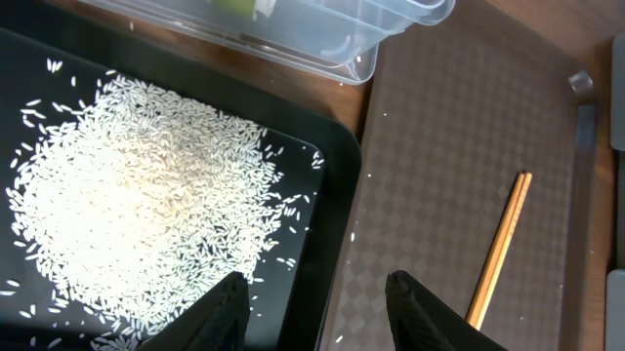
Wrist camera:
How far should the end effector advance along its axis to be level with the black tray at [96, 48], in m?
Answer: ~0.130m.
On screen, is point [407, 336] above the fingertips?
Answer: No.
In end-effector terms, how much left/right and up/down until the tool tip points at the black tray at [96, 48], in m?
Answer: Left 0.130m / up 0.058m.
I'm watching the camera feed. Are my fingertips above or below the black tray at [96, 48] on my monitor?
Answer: Below.
